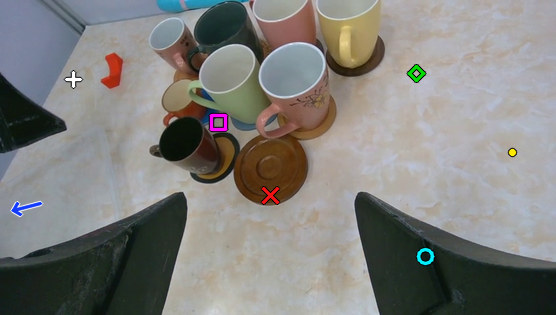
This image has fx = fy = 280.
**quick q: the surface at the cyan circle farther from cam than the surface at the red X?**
nope

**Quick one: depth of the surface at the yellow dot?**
Its depth is about 32.9 centimeters.

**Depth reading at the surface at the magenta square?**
About 48.0 centimeters from the camera.

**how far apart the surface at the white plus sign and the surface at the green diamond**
Around 73.7 centimeters, point to point.

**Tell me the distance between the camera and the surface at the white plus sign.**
Roughly 66.6 centimeters from the viewpoint.

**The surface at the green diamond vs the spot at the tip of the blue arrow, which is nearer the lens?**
The closer one is the surface at the green diamond.

